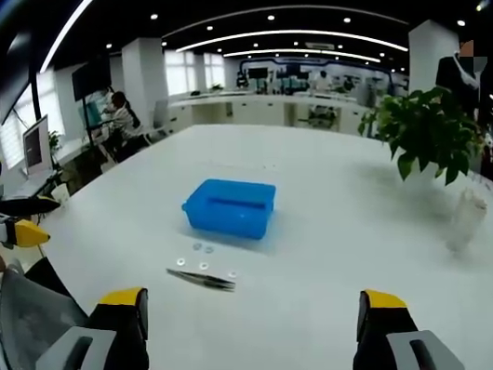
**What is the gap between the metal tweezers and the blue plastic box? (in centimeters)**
9 cm

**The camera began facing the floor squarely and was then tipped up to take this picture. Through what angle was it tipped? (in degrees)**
60°

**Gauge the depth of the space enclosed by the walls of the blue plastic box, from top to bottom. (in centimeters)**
5 cm

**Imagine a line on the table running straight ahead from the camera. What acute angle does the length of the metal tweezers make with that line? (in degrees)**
74°

